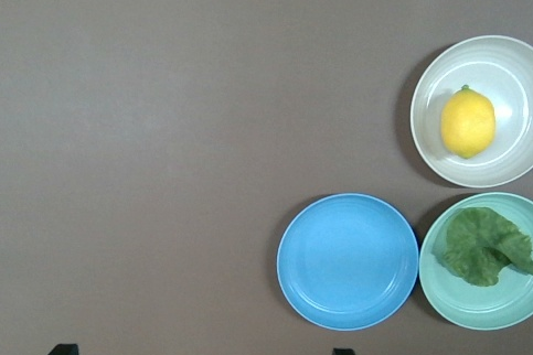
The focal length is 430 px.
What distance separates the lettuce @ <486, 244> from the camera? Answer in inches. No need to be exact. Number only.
24
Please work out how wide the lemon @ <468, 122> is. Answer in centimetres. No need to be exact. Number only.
7
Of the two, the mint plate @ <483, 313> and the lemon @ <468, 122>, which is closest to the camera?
lemon
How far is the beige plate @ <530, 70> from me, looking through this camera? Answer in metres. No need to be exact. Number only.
0.56
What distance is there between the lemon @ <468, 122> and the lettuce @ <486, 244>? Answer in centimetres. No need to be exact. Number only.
18
